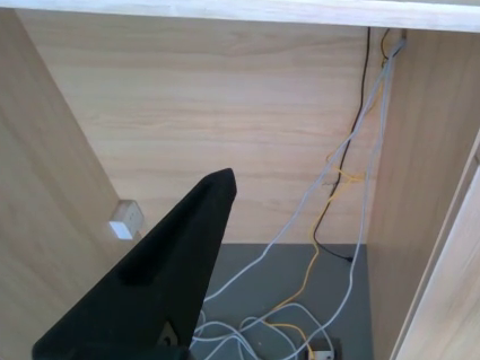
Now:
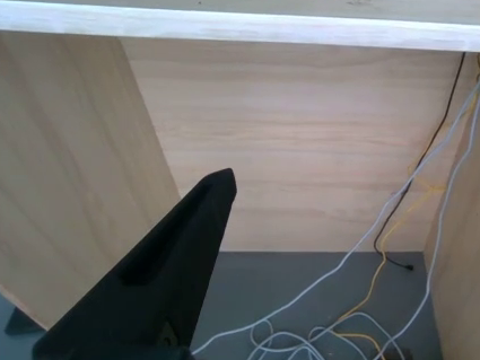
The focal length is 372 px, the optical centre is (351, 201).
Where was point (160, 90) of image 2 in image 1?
[75, 79]
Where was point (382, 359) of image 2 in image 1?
[308, 349]
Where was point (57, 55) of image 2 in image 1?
out of view
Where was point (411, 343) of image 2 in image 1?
[340, 333]
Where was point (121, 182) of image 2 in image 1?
[27, 167]
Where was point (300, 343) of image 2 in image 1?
[230, 333]
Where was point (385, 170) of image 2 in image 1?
[312, 161]
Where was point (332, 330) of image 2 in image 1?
[264, 320]
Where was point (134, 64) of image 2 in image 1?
[44, 52]
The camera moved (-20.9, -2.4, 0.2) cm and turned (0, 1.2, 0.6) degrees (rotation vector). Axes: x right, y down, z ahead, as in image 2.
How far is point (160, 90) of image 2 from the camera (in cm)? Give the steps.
In image 1: (75, 79)
Lens distortion: small
Corrected for the turn = (75, 79) rotated by (0, -1.2, -0.6) degrees = (61, 80)
Shift in x = 61 - 160 = -99 px
Pixels from centre = 61 - 351 = -290 px
Depth = (focal length × move right - pixels from centre × move ahead) / shift = (372 × (-20.9) - (-290) × 0.2) / (-99) = (-7774.8 - (-58)) / (-99) = -7716.8 / (-99) = 77.9 cm
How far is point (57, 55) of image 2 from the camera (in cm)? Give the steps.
In image 1: out of view, so can't triangulate
Estimated depth ≈ 54.2 cm
